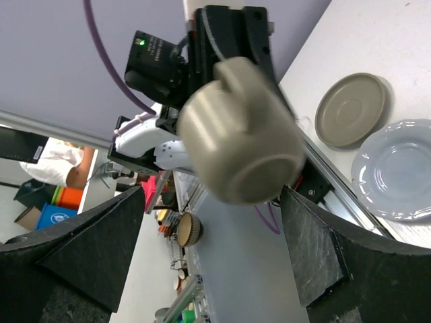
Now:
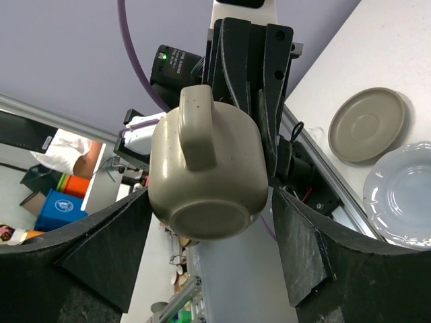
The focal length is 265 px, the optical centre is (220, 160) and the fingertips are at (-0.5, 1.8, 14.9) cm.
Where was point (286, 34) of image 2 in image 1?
[262, 14]
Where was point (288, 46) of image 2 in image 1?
[265, 24]
